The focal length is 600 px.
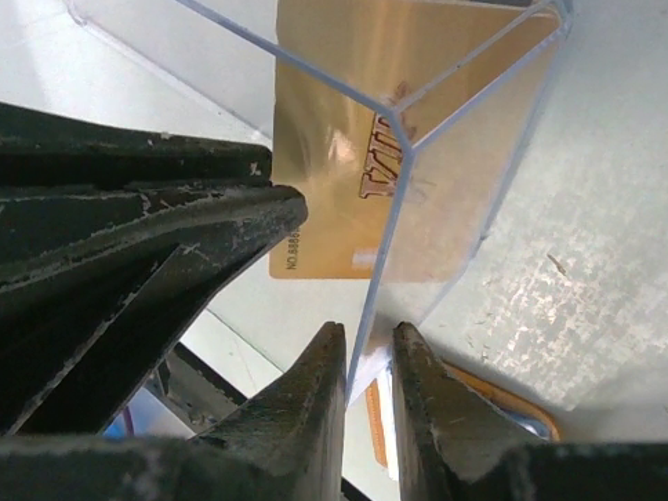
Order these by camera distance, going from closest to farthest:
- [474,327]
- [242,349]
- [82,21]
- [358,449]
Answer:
[474,327], [82,21], [358,449], [242,349]

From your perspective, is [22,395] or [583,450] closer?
[583,450]

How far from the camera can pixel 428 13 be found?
0.11 m

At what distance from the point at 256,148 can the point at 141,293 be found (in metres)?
0.04

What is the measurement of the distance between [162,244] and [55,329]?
24mm

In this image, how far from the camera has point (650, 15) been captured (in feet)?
0.36

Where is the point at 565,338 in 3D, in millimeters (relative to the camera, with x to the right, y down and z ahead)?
(69, 26, 173)

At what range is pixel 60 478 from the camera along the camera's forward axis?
0.110ft

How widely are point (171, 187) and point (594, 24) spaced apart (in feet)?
0.29

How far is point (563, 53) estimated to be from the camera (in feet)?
0.41

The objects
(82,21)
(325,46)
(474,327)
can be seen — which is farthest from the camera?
(82,21)

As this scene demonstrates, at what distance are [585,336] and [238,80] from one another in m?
0.14

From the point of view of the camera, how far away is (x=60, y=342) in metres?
0.11

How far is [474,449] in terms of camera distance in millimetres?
70

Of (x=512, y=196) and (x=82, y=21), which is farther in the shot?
(x=82, y=21)

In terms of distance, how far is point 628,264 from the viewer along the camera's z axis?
5.64 inches

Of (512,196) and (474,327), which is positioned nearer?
(512,196)

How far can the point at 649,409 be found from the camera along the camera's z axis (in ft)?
0.54

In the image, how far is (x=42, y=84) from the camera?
0.31 meters

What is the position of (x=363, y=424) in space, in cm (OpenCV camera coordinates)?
(1.5, 8.7, 29.5)

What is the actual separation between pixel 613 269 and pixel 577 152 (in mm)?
33

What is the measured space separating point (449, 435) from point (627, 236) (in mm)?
89

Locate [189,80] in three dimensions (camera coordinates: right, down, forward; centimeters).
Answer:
(-5.3, -6.3, 22.4)
